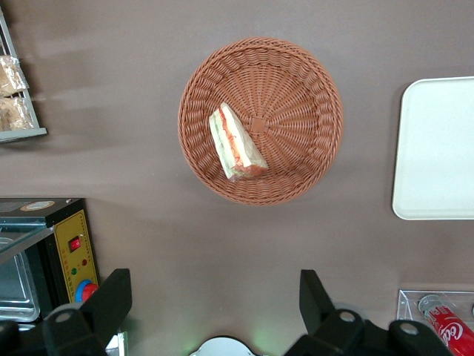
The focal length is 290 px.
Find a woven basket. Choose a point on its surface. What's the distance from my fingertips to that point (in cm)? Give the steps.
Where the fingertips would meet: at (217, 274), depth ~ 16.3 cm
Woven basket: at (280, 92), depth ~ 52.5 cm
Ahead = object depth - fingertip depth = 52.5 - 16.3 = 36.2 cm
Right of the fingertips ~ 8.8 cm
Down from the fingertips ~ -21.6 cm
Total distance = sqrt(ahead**2 + right**2 + down**2) = sqrt(36.2**2 + 8.8**2 + (-21.6)**2) = 43.1 cm
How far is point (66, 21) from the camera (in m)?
0.554
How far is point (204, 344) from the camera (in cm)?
69.8
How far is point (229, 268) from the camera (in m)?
0.657
